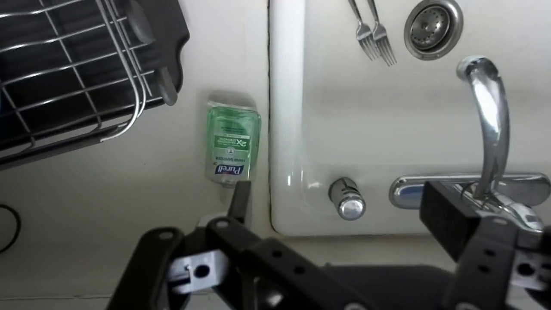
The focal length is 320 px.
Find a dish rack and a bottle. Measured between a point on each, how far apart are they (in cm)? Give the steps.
Dish rack: pixel (91, 67), depth ≈ 37.0 cm
Bottle: pixel (234, 123), depth ≈ 41.2 cm
Offset across the image ≈ 17.3 cm
Depth offset = 41.2 - 37.0 = 4.2 cm
Straight-line distance = √(offset across the image² + depth offset²) = √(17.3² + 4.2²) = 17.8 cm
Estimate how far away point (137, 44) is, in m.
0.354
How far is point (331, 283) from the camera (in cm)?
7.8
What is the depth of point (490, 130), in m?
0.318
